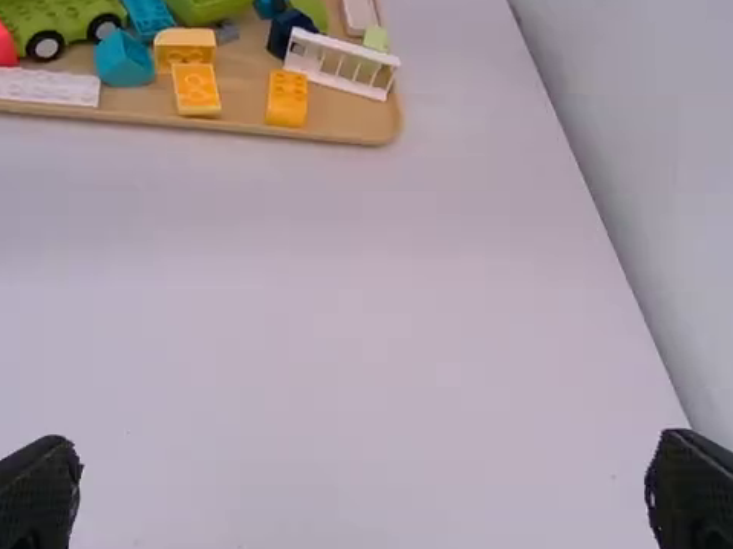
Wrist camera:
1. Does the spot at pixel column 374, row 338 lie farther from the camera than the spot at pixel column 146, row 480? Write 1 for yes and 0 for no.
1
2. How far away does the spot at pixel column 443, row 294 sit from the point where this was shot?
46 centimetres
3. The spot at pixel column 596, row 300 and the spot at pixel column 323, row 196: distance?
24 centimetres
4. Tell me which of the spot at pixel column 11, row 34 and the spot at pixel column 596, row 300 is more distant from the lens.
the spot at pixel column 596, row 300
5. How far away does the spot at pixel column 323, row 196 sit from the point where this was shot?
47 centimetres
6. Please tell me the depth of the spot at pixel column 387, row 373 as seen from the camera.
41 centimetres
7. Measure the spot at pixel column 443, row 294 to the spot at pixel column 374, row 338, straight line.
7 centimetres
